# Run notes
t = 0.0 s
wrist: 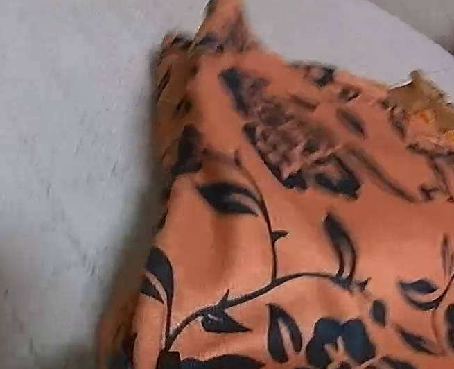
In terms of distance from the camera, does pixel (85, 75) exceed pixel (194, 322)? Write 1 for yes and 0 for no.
1
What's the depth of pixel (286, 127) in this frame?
around 214 millimeters
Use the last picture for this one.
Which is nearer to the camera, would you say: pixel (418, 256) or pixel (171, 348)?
pixel (171, 348)
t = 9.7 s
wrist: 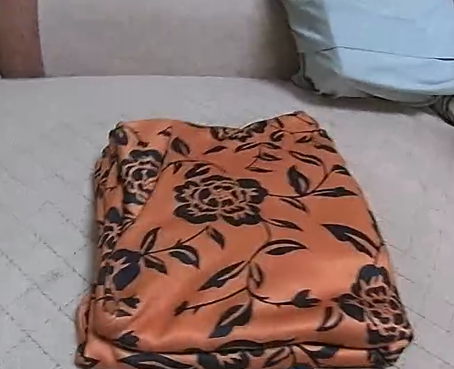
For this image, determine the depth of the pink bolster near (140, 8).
around 652 millimeters
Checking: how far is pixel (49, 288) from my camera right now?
around 294 millimeters
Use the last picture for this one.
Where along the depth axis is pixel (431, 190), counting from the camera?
around 503 millimeters
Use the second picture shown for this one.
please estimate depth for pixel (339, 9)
around 597 millimeters
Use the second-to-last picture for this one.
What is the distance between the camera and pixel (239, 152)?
around 178 millimeters
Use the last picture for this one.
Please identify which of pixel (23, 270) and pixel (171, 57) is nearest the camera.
pixel (23, 270)
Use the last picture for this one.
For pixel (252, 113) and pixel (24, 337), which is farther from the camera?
pixel (252, 113)
